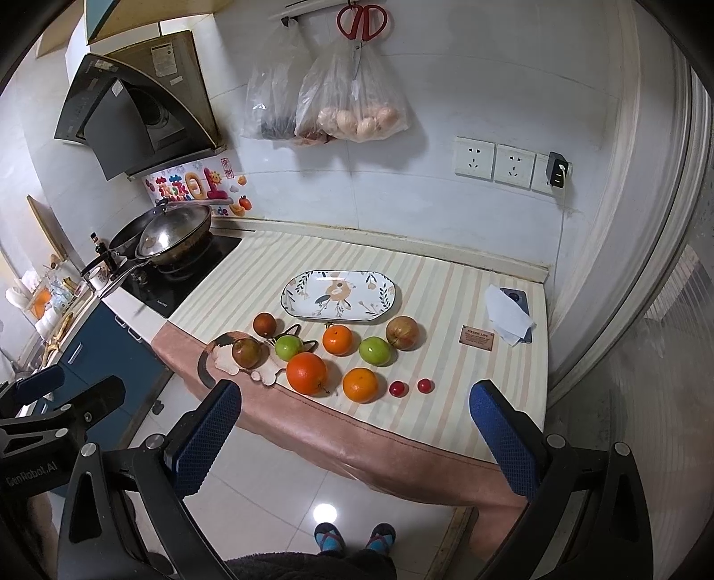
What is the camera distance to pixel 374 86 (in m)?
0.409

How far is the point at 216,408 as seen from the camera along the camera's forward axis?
0.291ft

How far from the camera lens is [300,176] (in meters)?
0.720

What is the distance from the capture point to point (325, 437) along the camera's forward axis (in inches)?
17.32

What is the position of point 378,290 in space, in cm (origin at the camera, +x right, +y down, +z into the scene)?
(5.7, -2.9, 65.5)

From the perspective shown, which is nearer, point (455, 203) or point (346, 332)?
point (346, 332)

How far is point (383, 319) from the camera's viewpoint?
0.605 m

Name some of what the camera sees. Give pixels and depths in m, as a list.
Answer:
- big orange (307, 372): 0.468 m
- oval plate (341, 294): 0.665 m
- counter (446, 285): 0.652 m

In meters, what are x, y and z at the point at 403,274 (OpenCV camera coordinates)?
(0.124, -0.074, 0.697)

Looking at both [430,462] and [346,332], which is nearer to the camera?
[430,462]

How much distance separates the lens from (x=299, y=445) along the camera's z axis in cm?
47.7

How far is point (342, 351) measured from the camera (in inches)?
21.06

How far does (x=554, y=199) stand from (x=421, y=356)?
461 millimetres

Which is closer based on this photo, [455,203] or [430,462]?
[430,462]

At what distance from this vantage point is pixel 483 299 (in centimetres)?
60.8

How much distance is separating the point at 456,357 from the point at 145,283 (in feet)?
3.543

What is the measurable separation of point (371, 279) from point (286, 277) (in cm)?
24.3

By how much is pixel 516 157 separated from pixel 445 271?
1.127ft
